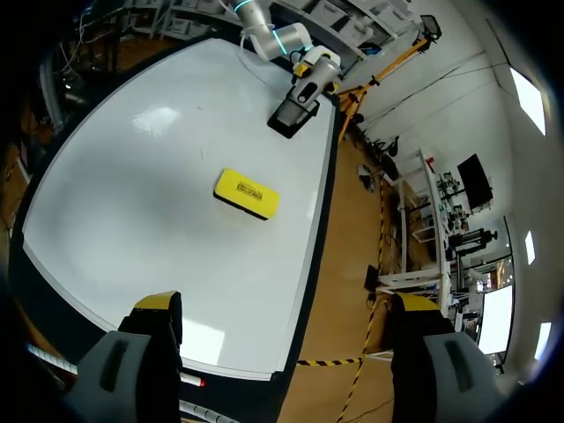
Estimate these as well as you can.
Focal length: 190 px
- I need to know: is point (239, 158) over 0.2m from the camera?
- Yep.
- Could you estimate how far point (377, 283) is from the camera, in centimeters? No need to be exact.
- About 166cm.
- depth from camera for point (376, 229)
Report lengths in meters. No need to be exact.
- About 1.92m.
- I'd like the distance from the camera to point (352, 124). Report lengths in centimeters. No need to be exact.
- About 231cm.
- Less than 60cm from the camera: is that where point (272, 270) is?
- Yep.
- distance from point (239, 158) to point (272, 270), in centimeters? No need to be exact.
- About 22cm.
